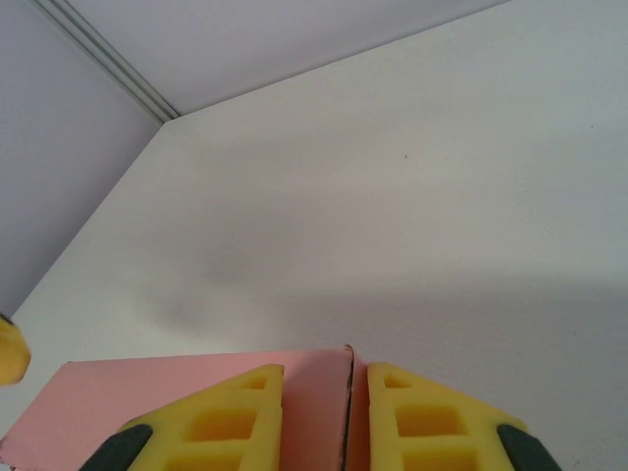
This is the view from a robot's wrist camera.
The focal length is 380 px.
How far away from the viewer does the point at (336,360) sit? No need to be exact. 9 centimeters
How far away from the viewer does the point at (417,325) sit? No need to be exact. 19 centimeters
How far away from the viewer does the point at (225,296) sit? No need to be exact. 30 centimeters
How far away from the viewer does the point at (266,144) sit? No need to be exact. 43 centimeters
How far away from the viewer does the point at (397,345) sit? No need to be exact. 19 centimeters
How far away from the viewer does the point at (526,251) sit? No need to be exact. 18 centimeters
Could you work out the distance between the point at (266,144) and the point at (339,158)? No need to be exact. 13 centimeters
